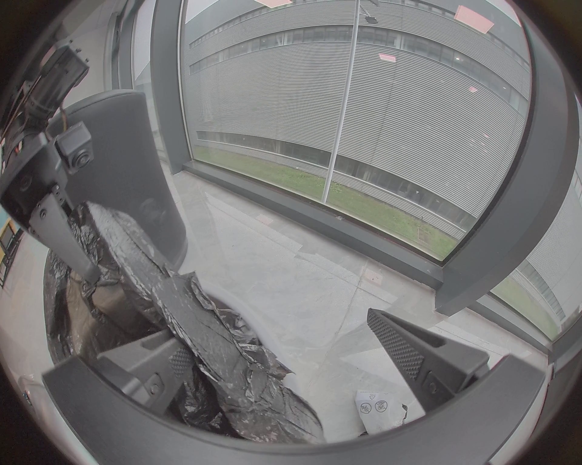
For this image, determine the depth of the spot at (359, 132). Answer in centimeters. Format: JSON
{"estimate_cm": 38.6}
How far is the spot at (158, 244) from me, looking through this camera in centimeters? Format: JSON
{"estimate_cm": 29.5}
Determine whether the spot at (341, 205) is positioned at a distance of less than 40 centimetres from the camera. Format: JSON
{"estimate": false}
Need to know the nearer one: the spot at (214, 181) or the spot at (290, 302). Format: JSON
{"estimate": "spot at (290, 302)"}
Is the spot at (383, 142) at less than 20 centimetres from the camera? Format: JSON
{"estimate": false}
Distance of the spot at (225, 276) from the lens in centimeters? Format: JSON
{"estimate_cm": 39.1}
